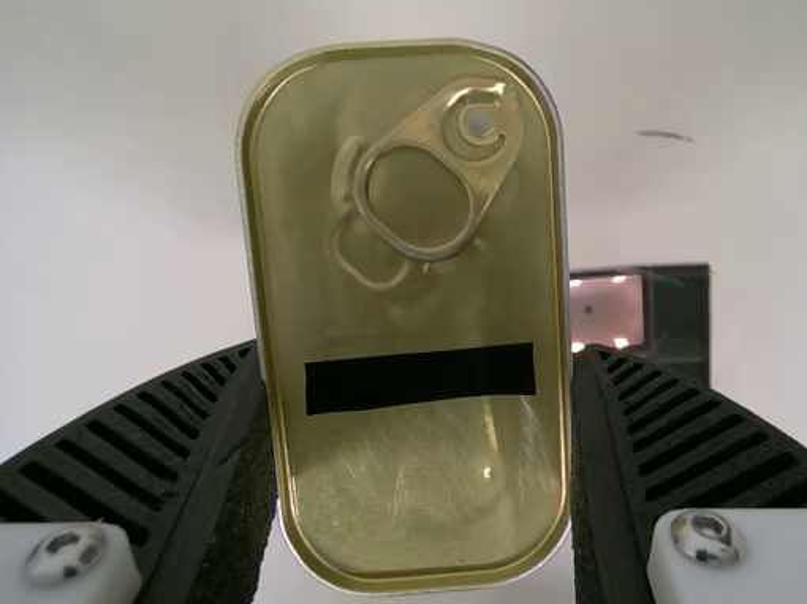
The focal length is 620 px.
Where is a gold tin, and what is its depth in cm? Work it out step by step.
Position in the image: (410, 305)
Endpoints: (392, 43), (428, 590)
Size in the image = √((428 − 392)² + (590 − 43)²) = 548 px
Actual size ≈ 10.1 cm
Depth = focal length × actual size ÷ size in the image = 620 × 10.1 ÷ 548 = 11.4 cm
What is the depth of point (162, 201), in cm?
25.0
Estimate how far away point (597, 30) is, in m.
0.256
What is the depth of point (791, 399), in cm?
28.4
